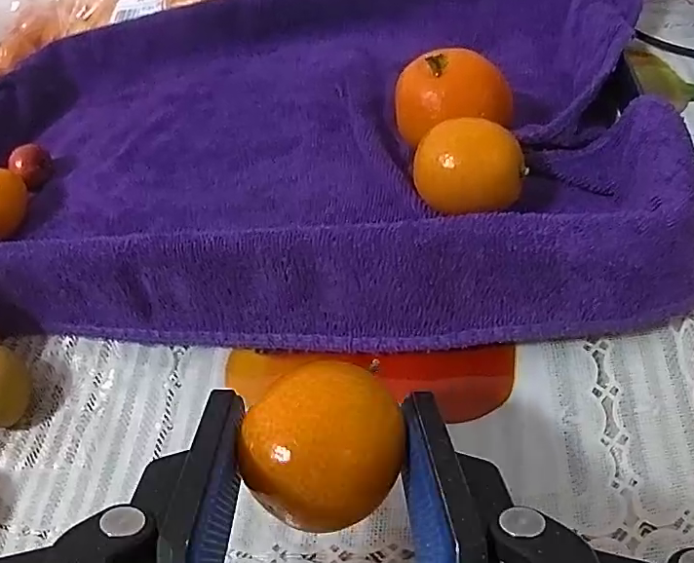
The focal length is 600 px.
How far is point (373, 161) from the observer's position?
216 millimetres

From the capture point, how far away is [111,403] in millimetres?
178

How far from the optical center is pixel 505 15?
0.889ft

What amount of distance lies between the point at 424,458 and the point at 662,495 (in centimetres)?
6.9

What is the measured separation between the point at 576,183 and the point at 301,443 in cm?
13.3

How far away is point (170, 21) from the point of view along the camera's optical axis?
326 millimetres

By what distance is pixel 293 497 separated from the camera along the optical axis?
3.95 inches

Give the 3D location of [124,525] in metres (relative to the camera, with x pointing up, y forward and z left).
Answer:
(-0.034, 0.075, 0.031)

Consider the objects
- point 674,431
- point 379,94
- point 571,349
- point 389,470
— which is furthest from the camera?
point 379,94

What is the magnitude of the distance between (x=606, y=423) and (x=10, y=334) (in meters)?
0.208

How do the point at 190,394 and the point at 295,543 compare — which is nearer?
the point at 295,543

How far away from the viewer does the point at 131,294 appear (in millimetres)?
177

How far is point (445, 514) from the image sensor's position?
8.3 centimetres

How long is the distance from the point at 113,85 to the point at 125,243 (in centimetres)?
22.0

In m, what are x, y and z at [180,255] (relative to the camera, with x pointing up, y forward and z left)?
(0.007, 0.164, 0.046)

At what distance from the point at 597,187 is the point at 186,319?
137 mm

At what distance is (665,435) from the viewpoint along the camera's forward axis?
131 millimetres

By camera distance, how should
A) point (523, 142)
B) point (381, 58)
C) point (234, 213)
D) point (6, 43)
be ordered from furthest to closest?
1. point (6, 43)
2. point (381, 58)
3. point (234, 213)
4. point (523, 142)

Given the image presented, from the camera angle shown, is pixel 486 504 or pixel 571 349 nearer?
pixel 486 504

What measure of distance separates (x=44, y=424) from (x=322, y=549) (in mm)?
105

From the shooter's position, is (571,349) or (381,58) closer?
(571,349)

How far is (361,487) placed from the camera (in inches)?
4.01

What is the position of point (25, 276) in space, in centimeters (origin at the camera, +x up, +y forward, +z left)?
(0.1, 18.3, 10.9)
